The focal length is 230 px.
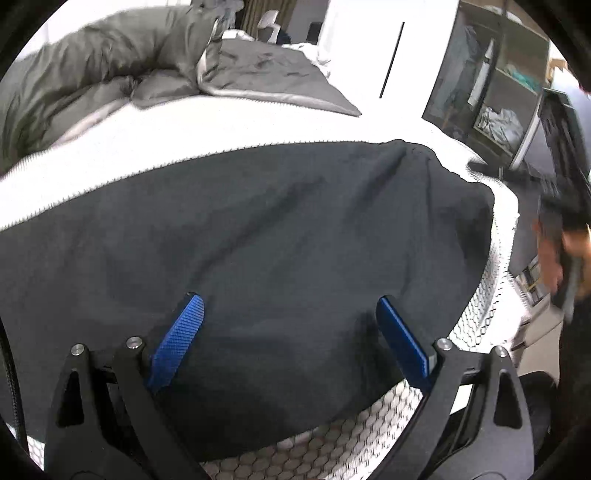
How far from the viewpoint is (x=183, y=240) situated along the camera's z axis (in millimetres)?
177

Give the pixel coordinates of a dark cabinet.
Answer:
[498, 74]

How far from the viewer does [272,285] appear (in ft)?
0.51

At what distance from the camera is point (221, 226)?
0.19 meters

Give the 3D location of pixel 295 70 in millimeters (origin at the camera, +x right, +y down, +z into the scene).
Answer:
(20, -674, 773)

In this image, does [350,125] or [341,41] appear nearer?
[350,125]

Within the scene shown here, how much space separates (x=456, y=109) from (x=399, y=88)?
0.63 metres

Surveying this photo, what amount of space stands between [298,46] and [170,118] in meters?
1.36

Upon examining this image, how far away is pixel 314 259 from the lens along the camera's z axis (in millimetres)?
177

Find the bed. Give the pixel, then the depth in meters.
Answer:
(258, 118), 0.501 meters

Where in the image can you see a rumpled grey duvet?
[110,63]

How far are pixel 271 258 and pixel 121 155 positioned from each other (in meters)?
0.35

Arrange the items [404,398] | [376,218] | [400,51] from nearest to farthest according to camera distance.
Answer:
[404,398], [376,218], [400,51]

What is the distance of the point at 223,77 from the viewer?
0.58 meters

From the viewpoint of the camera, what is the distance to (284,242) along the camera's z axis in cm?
18.5

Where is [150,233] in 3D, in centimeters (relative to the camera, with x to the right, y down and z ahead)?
(-12.6, 0.0, 17.7)

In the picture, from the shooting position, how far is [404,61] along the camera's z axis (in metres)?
1.58

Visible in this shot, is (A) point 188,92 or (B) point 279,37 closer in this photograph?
(A) point 188,92

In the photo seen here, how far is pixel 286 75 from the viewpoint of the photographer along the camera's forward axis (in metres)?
0.72

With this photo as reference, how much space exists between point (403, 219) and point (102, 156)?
1.598 feet
